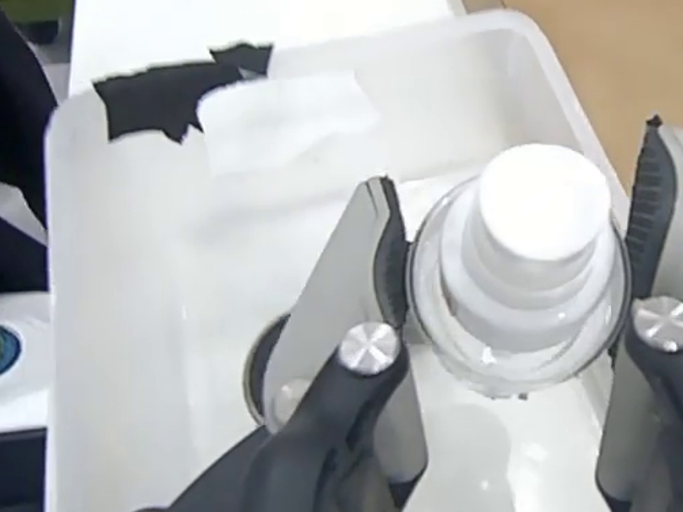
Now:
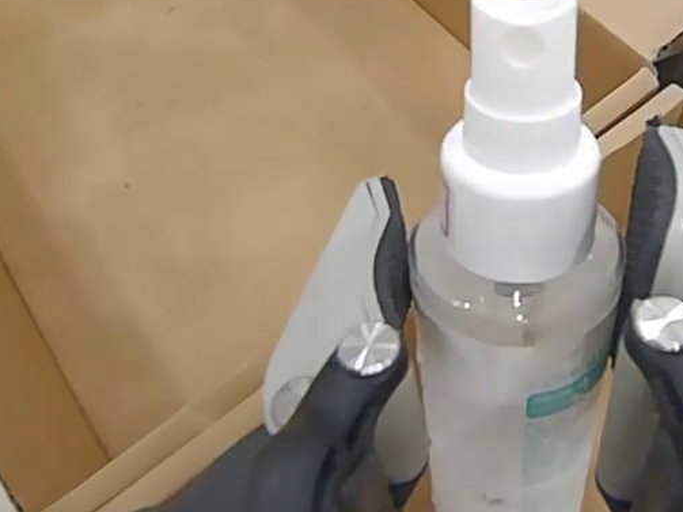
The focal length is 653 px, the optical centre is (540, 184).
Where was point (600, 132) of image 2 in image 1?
out of view
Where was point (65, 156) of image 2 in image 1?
hidden
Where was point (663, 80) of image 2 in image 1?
out of view
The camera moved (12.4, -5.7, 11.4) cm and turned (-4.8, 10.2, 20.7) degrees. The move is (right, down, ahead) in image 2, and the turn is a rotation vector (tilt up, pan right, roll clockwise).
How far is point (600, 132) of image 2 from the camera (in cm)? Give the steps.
Match in image 1: out of view, so can't triangulate
Depth ≈ 20.6 cm
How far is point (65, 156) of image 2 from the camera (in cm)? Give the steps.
Match in image 1: hidden, so can't triangulate
Depth ≈ 26.1 cm
